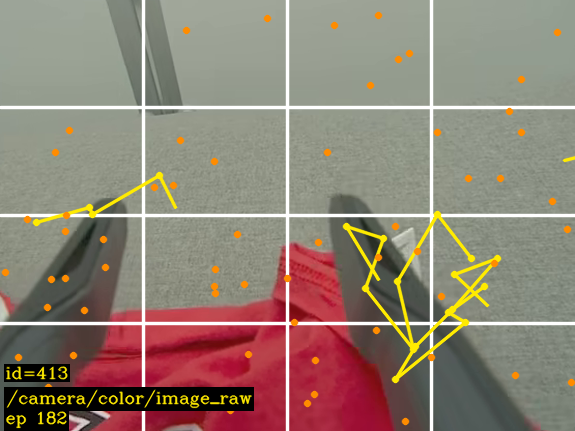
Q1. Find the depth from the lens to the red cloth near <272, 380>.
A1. 17.8 centimeters

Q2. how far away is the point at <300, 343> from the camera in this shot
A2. 18.6 centimeters

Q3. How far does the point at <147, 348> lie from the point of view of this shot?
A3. 23.2 centimeters

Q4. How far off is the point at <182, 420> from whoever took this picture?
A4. 19.9 centimeters

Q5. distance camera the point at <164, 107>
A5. 80.4 centimeters

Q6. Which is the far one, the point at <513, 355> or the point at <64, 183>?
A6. The point at <64, 183>

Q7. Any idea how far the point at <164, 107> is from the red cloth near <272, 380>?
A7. 69.5 centimeters

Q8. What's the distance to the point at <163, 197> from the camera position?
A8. 34.4 centimeters

